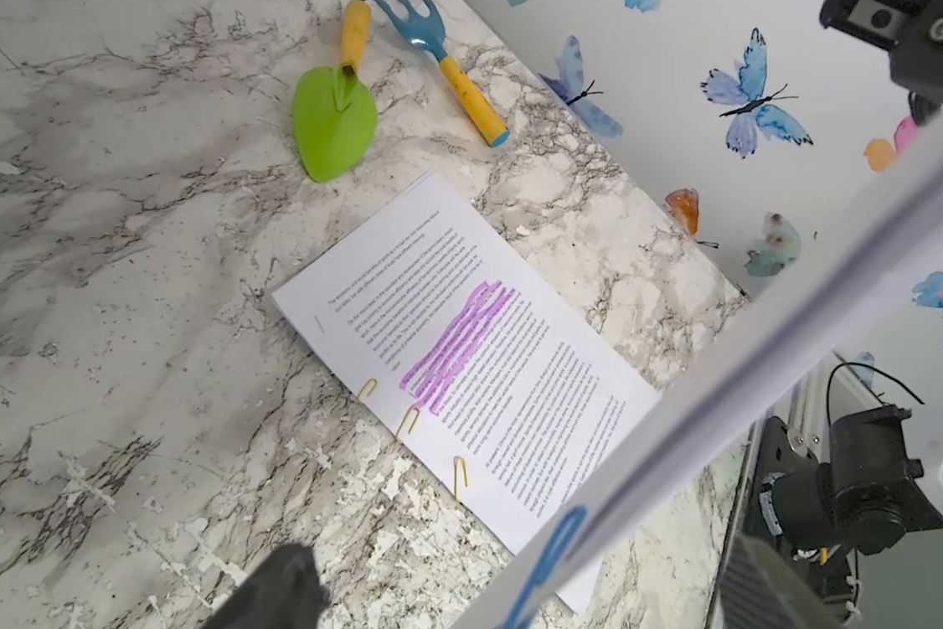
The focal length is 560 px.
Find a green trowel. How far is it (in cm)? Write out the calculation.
Position in the image: (337, 116)
Edge pixels: (295, 93), (366, 89)
Size in pixels = sqrt((366 - 295)^2 + (93 - 89)^2) = 71 px
Physical size ≈ 6.1 cm
Depth = focal length * physical size / size in pixels = 560 * 6.1 / 71 = 48.1 cm
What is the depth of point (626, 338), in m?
0.56
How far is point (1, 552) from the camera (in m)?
0.26
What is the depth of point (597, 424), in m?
0.49
